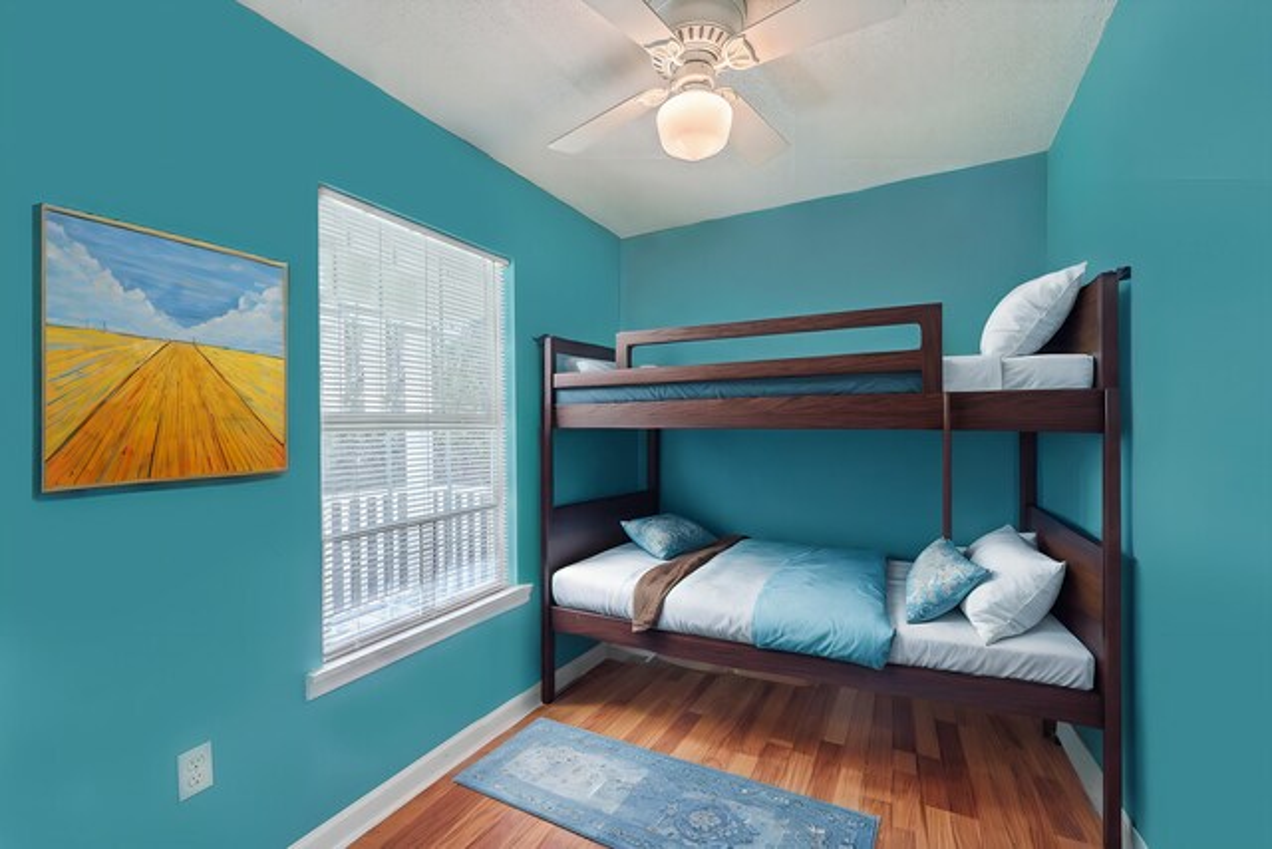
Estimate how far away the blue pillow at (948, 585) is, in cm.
189.2
